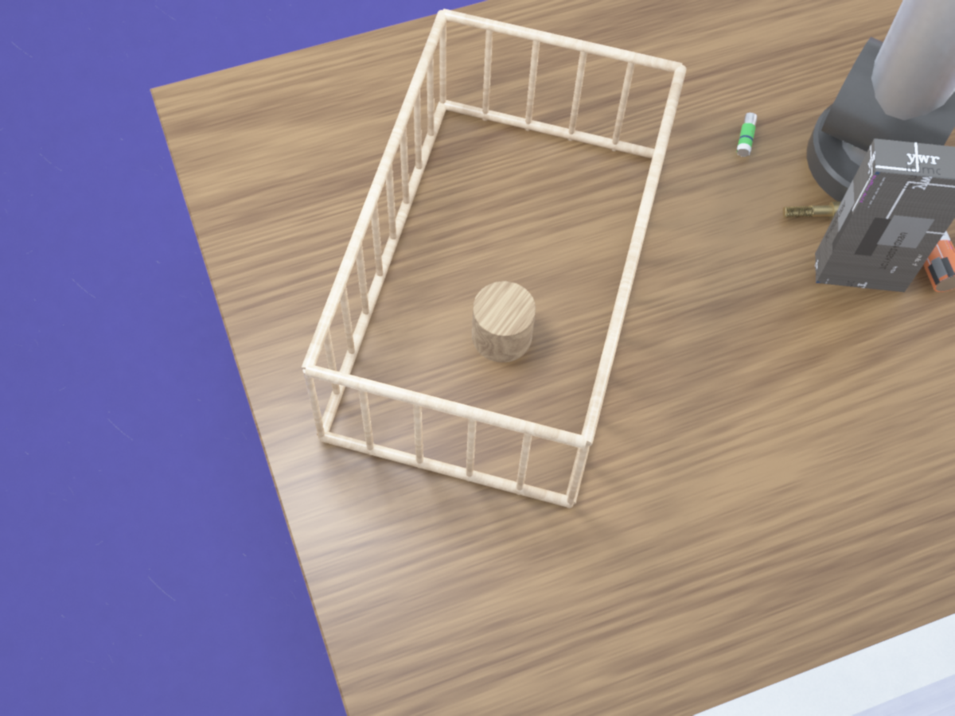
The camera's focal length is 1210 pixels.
Q: farther from camera: the bolt @ (812, 211) than the surface at (48, 227)?
A: no
Q: distance camera the surface at (484, 483)
Use mm.
A: 1110 millimetres
Q: Between the box @ (890, 216) and the battery @ (746, 134), which is at greater depth?
A: the battery
Q: What's the depth to the cylinder @ (503, 321)? Use mm.
A: 1134 millimetres
Q: Work out how far the surface at (329, 367) is from the camera's viewpoint. Use mm.
A: 1093 millimetres
Q: Is the surface at (680, 186) out past 1700 millimetres from the camera?
A: no
